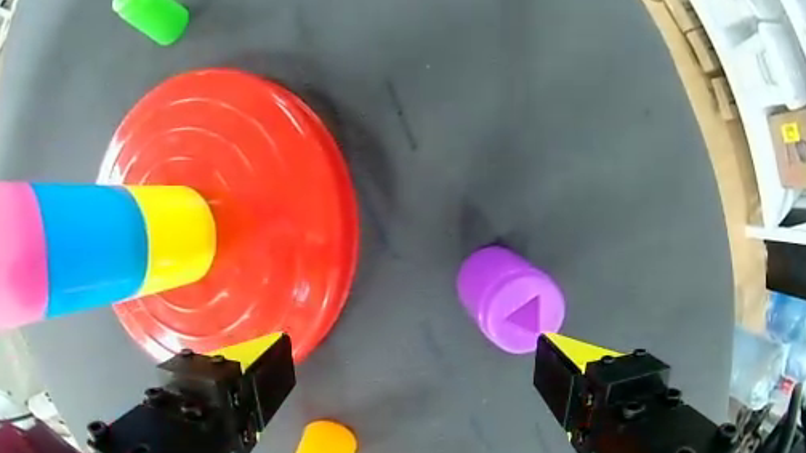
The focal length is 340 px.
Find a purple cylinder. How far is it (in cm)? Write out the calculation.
Location: (515, 301)
Opposite edges: (480, 327), (538, 269)
Span in pixels = √((538 - 480)² + (327 - 269)²) = 82 px
Physical span ≈ 2.9 cm
Distance = focal length · physical span / span in pixels = 340 · 2.9 / 82 = 12.0 cm
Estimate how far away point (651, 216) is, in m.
0.16
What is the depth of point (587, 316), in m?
0.17
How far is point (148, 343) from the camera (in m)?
0.13
